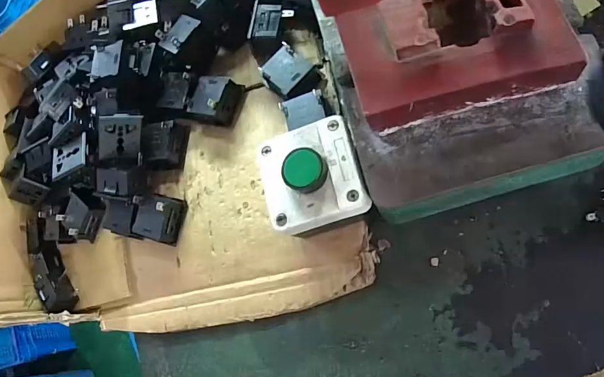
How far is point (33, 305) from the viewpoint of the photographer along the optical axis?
0.374 m

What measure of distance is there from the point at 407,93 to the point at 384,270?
0.142 m

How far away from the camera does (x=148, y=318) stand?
0.338m

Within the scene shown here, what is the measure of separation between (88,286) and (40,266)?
0.221 feet

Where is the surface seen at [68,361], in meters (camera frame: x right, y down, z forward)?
(-0.959, 0.642, 1.288)

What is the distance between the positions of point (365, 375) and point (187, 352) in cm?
16.0

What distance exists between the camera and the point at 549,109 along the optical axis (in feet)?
0.718

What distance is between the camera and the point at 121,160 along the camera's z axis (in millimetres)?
332

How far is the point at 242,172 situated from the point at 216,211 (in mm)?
40

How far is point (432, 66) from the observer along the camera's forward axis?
0.691ft

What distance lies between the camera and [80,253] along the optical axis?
381 mm

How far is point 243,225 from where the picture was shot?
1.080 feet

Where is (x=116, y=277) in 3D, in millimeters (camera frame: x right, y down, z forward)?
(-183, 80, 353)

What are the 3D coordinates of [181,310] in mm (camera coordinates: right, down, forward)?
(-108, 104, 330)

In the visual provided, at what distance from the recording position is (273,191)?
276mm

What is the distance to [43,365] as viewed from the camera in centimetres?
130.4

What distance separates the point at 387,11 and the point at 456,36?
0.051 meters
